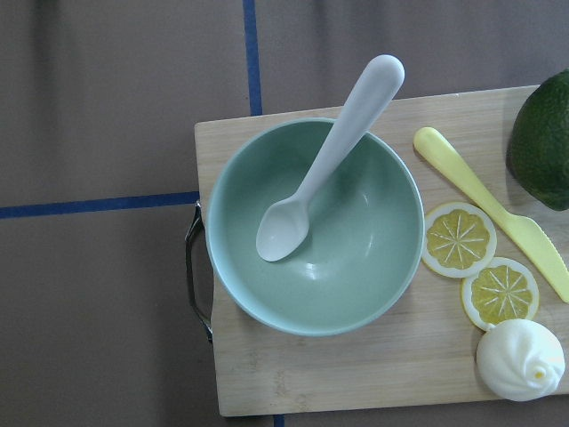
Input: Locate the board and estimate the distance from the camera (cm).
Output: (356, 383), 32.4 centimetres
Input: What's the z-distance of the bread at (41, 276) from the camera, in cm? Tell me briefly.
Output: This photo doesn't show any bread.
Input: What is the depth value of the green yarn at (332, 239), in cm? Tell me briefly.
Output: No green yarn in view, so I can't say.
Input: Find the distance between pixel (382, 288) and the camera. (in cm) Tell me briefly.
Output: The camera is separated from pixel (382, 288) by 26.3 centimetres.
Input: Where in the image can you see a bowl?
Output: (313, 227)
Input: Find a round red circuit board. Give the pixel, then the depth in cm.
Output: I can't find the round red circuit board in this picture.
